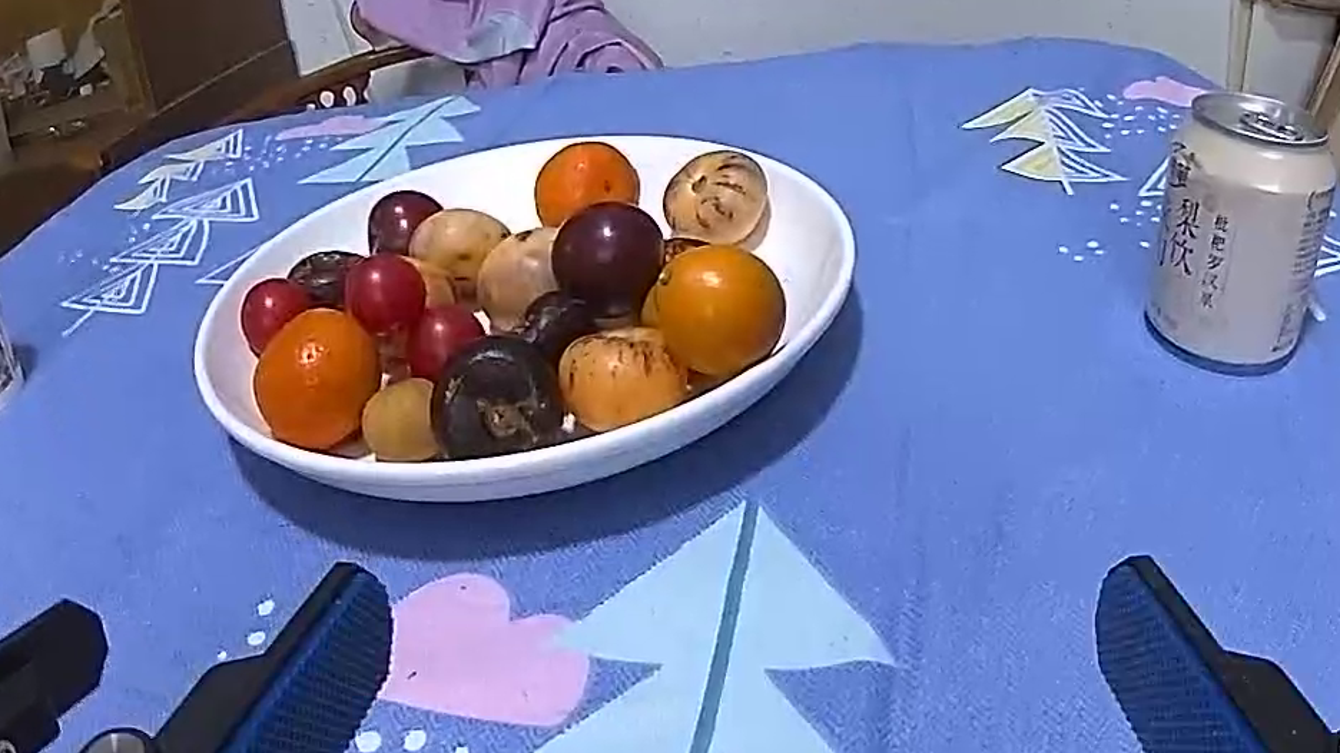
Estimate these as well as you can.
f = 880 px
Along the camera's viewing axis, the orange fruit at [315, 381] is 25.3 centimeters out.
Width-wise, the orange tomato at [722, 309] comes in at 3.8 centimeters.
The estimated distance from the can at [1254, 181] to the orange fruit at [315, 381] is 31.2 centimeters.
